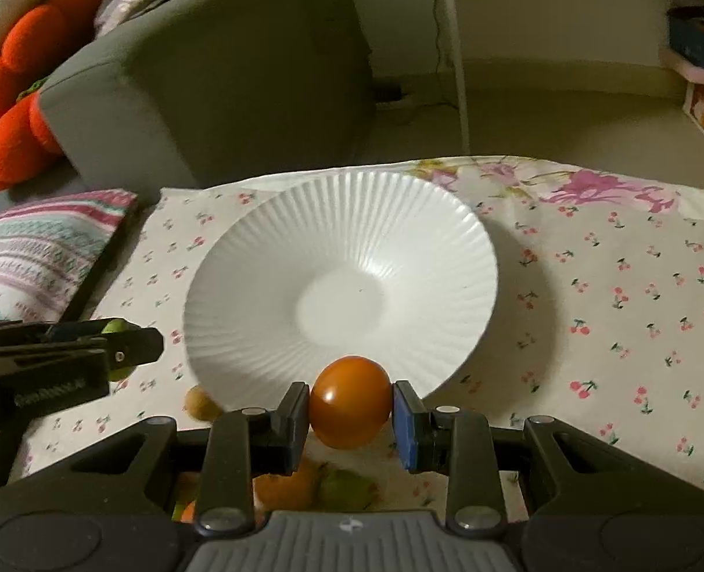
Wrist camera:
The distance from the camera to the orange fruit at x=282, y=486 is 213 millimeters.
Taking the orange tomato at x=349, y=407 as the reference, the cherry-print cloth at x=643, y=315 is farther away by 123 millimeters.
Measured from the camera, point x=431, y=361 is 236 millimeters away.
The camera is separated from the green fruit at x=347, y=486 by 213 millimeters.
